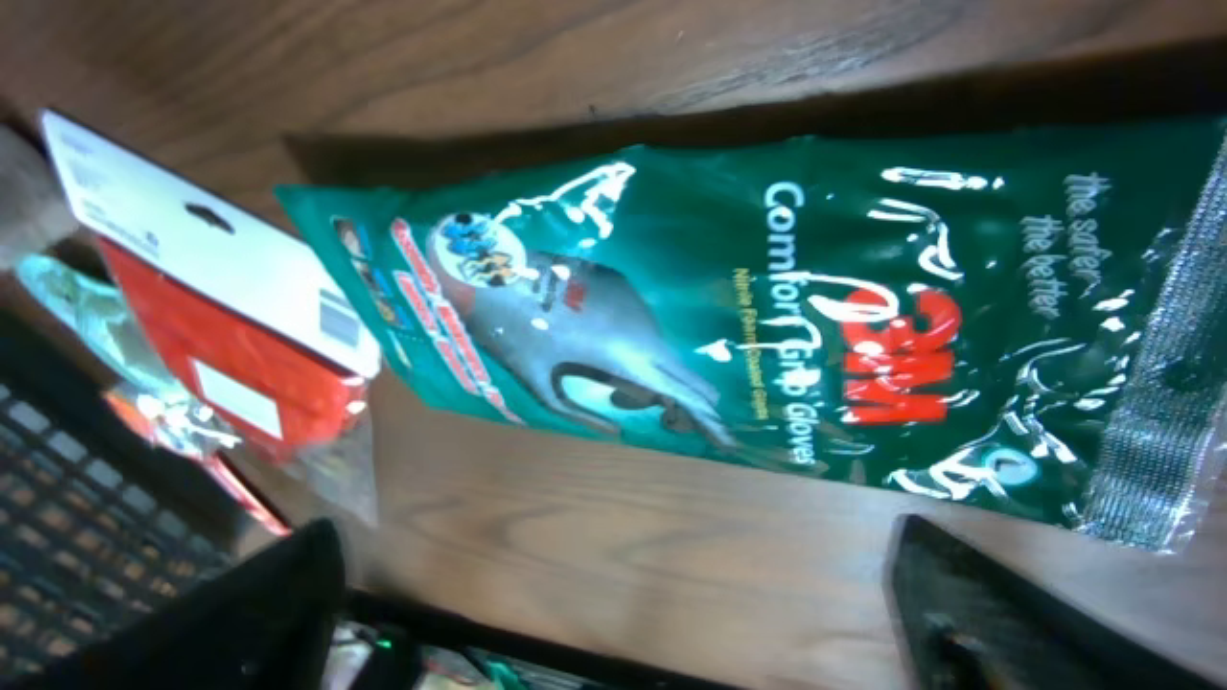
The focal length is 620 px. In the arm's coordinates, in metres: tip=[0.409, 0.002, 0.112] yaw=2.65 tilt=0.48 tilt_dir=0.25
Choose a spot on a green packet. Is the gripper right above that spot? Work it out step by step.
Green packet: at (909, 315)
Spot straight below the gripper: (752, 219)
Offset right in the picture ≈ 0.046 m
Offset up in the picture ≈ -0.018 m
Picture right, in the arm's axes = (cos(yaw), sin(yaw)) = (cos(2.65), sin(2.65)) = (-0.882, 0.472)
Picture up, in the arm's axes = (-sin(yaw), cos(yaw)) = (-0.472, -0.882)
Move = offset right × picture right + offset up × picture up = 0.046 × (-0.882, 0.472) + (-0.018) × (-0.472, -0.882) = (-0.032, 0.038) m
New position = tip + move = (0.409, 0.002) + (-0.032, 0.038) = (0.377, 0.040) m
Distance to move = √((-0.032)² + 0.038²) = 0.050 m
Lined up (within 0.02 m)? 0.050 ≥ 0.02, so no
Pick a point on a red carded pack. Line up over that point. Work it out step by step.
Red carded pack: at (261, 342)
Spot straight below the gripper: (752, 219)
Offset right in the picture ≈ -0.251 m
Offset up in the picture ≈ -0.140 m
Picture right, in the arm's axes = (cos(yaw), sin(yaw)) = (cos(2.65), sin(2.65)) = (-0.882, 0.472)
Picture up, in the arm's axes = (-sin(yaw), cos(yaw)) = (-0.472, -0.882)
Move = offset right × picture right + offset up × picture up = -0.251 × (-0.882, 0.472) + (-0.140) × (-0.472, -0.882) = (0.287, 0.005) m
New position = tip + move = (0.409, 0.002) + (0.287, 0.005) = (0.696, 0.007) m
Distance to move = √(0.287² + 0.005²) = 0.287 m
Lined up before moving (within 0.02 m)? 0.287 ≥ 0.02, so no
